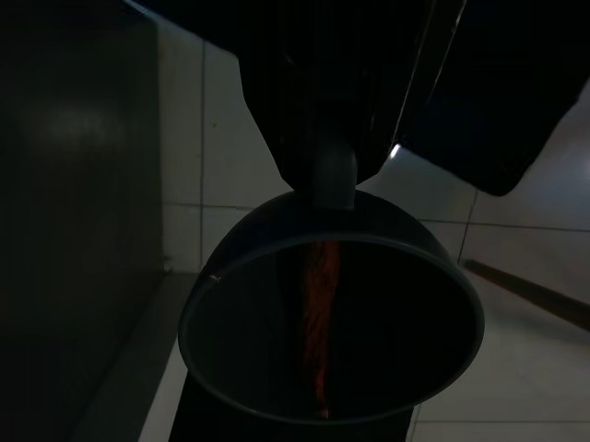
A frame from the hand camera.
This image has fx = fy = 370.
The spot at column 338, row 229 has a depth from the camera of 2.8 in.
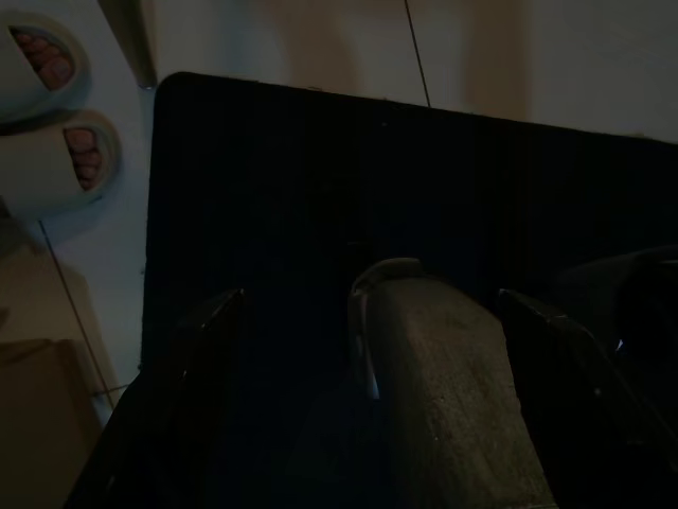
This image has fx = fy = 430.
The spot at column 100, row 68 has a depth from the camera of 21.0 in.
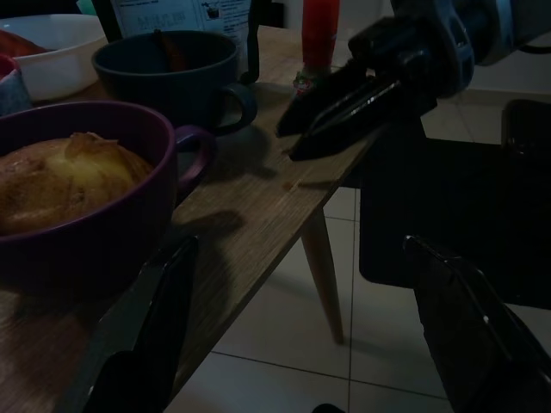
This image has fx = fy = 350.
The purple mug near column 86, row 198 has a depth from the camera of 5.6 in.
